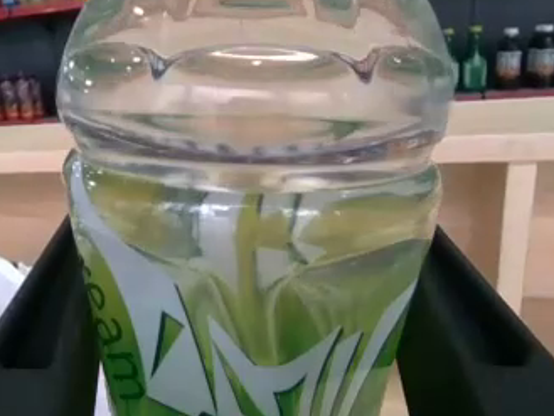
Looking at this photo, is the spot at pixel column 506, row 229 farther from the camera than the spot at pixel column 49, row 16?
No
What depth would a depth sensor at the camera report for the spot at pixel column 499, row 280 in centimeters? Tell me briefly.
Around 41.5 cm.
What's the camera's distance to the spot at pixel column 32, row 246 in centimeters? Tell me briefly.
Close to 57.9 cm.
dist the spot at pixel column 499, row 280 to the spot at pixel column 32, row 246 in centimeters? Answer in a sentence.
It comes to 45.9 cm.
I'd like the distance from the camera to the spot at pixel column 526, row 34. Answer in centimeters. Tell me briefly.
187.4 cm from the camera.
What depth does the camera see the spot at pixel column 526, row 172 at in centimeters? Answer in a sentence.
It's roughly 38.9 cm from the lens.
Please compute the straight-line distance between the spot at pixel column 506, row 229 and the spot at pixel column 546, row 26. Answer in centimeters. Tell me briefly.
Looks like 167.2 cm.
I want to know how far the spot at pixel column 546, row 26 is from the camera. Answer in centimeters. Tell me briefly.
Roughly 183.0 cm.
